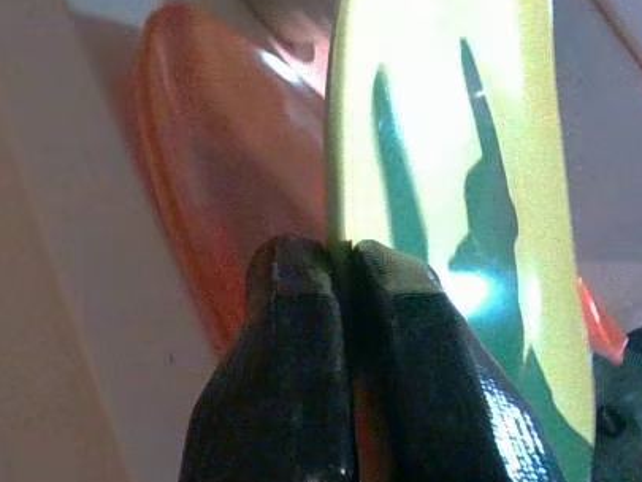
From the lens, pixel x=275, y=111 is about 17.3 centimetres away.
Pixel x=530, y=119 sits 23.8 centimetres from the camera.
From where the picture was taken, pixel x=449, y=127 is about 18.4 centimetres away.
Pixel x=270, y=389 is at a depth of 6.5 centimetres.
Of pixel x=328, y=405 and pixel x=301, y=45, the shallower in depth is pixel x=328, y=405.
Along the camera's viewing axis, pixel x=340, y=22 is 9.6 centimetres out.
